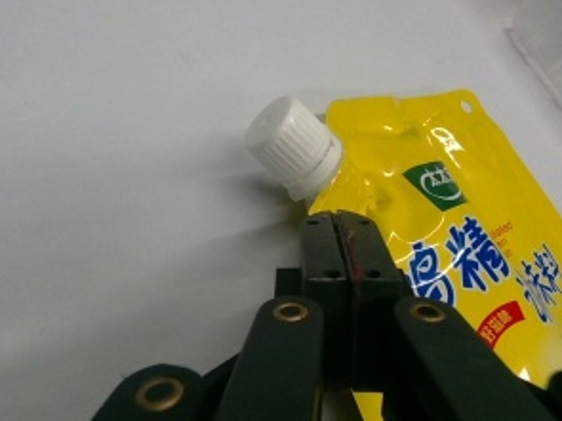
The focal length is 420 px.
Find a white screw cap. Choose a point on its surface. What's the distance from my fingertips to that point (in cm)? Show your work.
Where the fingertips would meet: pixel (328, 250), depth ≈ 11.4 cm
White screw cap: pixel (290, 145), depth ≈ 9.5 cm
Forward = object depth - fingertip depth = 9.5 - 11.4 = -1.9 cm
Right of the fingertips ≈ -1.0 cm
Down from the fingertips ≈ -2.5 cm
Total distance = sqrt(forward^2 + right^2 + down^2) = sqrt((-1.9)^2 + (-1.0)^2 + (-2.5)^2) = 3.3 cm
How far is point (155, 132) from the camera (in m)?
0.123
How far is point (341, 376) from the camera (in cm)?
7.7
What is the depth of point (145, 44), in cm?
13.7
